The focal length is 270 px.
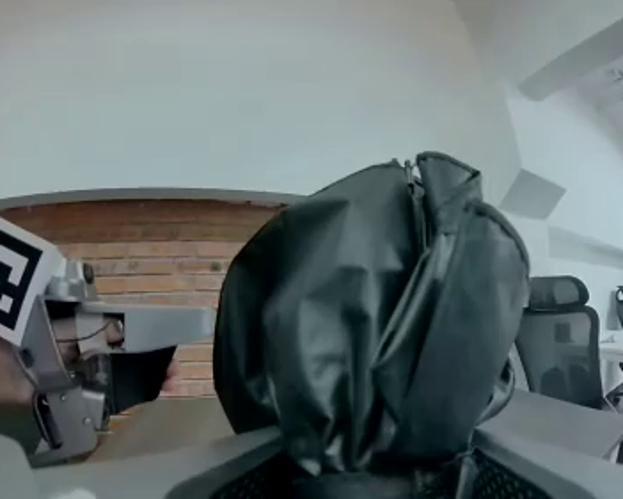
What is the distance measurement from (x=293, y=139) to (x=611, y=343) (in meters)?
1.926

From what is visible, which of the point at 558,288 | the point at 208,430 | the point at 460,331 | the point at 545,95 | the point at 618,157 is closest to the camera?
the point at 460,331

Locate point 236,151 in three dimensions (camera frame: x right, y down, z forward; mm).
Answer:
(-239, -306, 859)

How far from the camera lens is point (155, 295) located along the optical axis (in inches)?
34.17

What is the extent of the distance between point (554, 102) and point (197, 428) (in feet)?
8.780

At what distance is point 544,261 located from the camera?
98.4 centimetres

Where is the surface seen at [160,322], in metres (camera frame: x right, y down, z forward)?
(-0.109, 0.048, 0.184)

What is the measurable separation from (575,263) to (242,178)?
7.087 feet

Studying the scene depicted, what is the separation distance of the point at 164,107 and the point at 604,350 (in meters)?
2.225

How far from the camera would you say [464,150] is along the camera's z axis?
1.061m

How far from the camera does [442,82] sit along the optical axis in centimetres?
111.6

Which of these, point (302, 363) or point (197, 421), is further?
point (197, 421)

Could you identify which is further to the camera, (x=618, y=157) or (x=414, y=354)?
(x=618, y=157)

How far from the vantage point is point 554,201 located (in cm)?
97.4

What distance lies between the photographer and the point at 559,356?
73.5 centimetres

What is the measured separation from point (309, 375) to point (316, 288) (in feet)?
0.087

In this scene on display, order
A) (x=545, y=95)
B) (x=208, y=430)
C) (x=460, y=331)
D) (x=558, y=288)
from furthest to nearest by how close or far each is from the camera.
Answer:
(x=545, y=95), (x=558, y=288), (x=208, y=430), (x=460, y=331)

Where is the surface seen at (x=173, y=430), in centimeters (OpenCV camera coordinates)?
(-37.7, 43.3, 58.0)

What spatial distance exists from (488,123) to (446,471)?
4.678ft

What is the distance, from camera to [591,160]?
1.378 meters

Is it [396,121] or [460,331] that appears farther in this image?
[396,121]

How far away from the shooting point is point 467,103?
1126 mm

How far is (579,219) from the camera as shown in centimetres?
120.3
